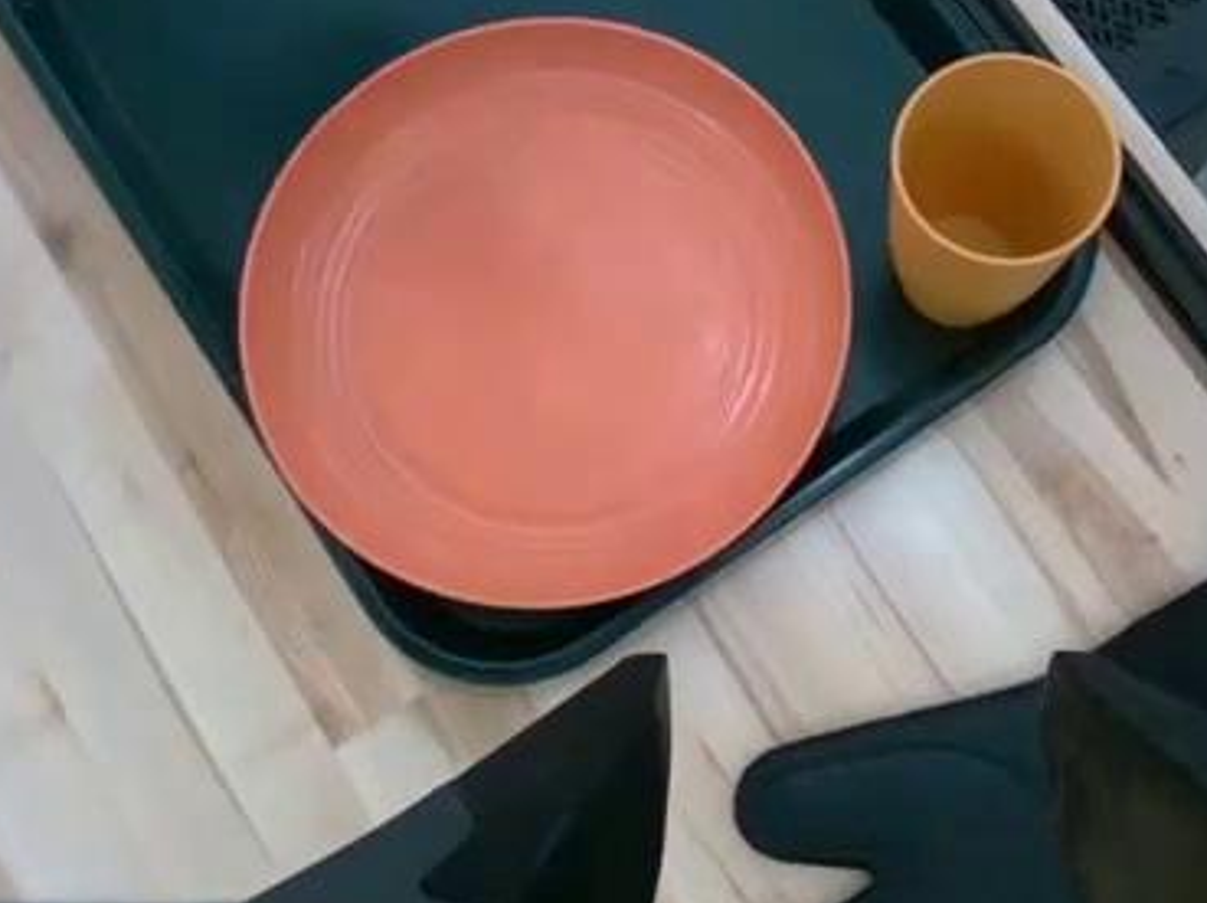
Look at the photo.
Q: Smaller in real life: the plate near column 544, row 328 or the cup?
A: The cup.
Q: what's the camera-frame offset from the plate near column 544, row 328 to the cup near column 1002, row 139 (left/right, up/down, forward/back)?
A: Right: 7.4 inches, up: 2.6 inches and back: 2.0 inches.
